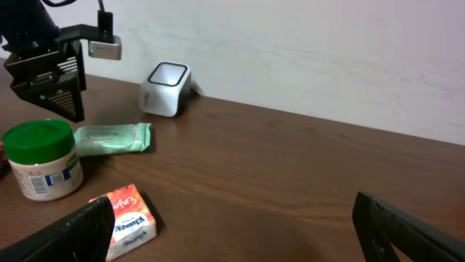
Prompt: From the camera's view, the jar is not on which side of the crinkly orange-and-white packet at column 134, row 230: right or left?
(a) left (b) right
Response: b

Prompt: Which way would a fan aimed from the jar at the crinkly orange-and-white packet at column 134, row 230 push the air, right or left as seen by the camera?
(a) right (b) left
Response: a

